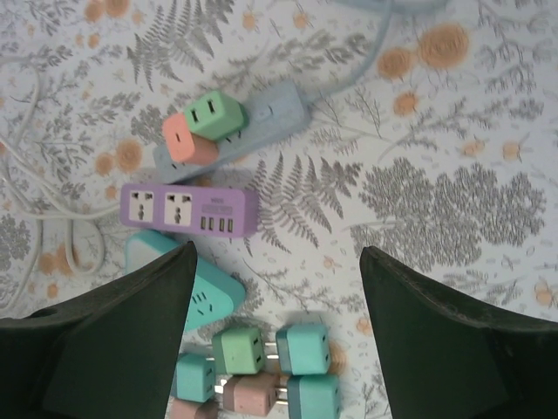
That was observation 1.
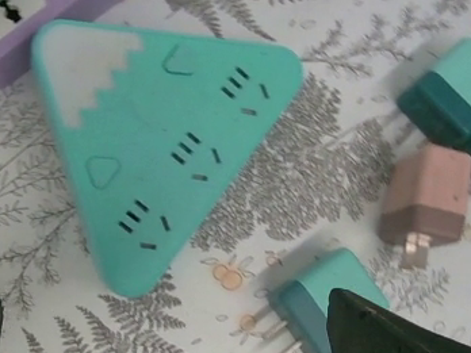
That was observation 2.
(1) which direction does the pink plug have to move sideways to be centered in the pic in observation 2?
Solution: left
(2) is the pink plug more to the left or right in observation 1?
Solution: left
